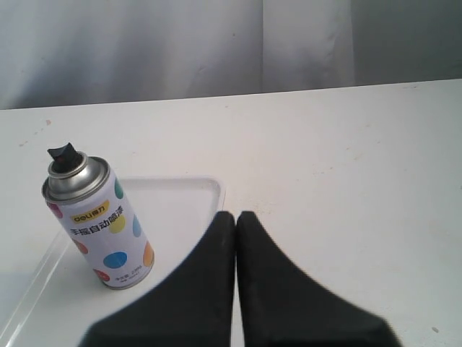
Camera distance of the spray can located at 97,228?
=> Looks like 0.313 meters.
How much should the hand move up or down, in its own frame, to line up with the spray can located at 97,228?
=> It's 0.093 meters down.
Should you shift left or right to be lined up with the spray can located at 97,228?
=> Left!
